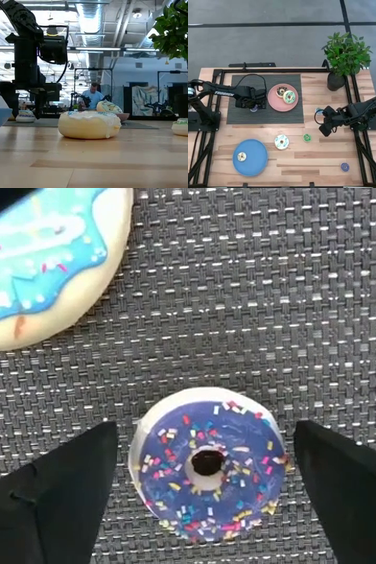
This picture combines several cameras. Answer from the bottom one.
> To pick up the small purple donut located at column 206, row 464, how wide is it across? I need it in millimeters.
Close to 45 millimeters.
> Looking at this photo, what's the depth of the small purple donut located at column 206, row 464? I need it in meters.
0.103 meters.
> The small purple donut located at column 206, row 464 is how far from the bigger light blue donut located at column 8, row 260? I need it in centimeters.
Around 7.6 centimeters.
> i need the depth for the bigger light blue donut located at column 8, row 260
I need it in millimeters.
Estimated at 78 millimeters.
